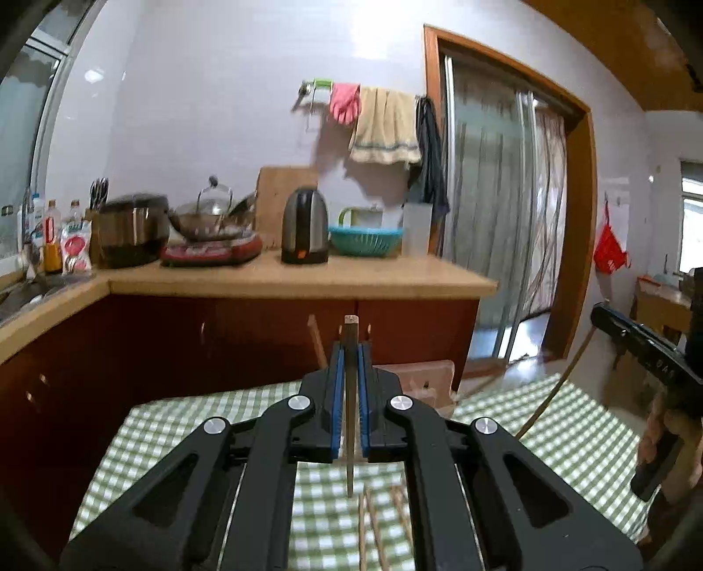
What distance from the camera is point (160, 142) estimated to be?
36.48 inches

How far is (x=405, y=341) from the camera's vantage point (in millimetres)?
723

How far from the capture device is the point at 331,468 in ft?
1.09

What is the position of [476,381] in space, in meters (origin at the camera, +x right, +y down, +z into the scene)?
(0.836, 0.658, 1.585)

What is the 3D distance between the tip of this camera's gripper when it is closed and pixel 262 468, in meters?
0.08

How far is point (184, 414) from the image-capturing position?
0.39 meters

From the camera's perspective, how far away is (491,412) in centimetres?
44.4

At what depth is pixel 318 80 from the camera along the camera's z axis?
915mm

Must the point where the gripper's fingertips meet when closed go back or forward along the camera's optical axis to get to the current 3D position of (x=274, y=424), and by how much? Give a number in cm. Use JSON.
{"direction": "back", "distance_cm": 6.4}

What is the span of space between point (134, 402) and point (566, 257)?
2782 mm

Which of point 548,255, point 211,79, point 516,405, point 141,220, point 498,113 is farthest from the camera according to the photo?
point 548,255

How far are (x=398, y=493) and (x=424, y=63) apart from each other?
162.5cm

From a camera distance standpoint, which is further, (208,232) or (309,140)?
(309,140)

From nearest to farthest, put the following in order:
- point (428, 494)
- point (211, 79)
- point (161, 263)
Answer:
1. point (428, 494)
2. point (161, 263)
3. point (211, 79)

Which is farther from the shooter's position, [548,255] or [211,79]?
[548,255]

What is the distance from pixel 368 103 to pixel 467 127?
81.5 cm

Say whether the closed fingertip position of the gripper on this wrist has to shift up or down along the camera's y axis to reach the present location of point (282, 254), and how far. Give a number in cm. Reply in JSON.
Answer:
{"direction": "up", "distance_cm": 12.4}

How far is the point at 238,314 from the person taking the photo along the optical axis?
0.63 meters

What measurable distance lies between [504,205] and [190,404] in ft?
6.20

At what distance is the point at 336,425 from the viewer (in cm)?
7.1

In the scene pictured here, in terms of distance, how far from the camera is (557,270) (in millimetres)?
1776

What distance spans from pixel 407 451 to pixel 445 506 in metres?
0.02

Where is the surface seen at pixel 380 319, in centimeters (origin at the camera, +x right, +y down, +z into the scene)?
(7.6, 9.3, 69.1)

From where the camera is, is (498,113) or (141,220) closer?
(141,220)

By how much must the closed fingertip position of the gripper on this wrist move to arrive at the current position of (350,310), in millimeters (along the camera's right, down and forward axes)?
(-1, 33, 542)

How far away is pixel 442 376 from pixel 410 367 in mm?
54

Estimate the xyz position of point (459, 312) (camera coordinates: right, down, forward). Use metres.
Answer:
(0.311, 0.083, 0.727)
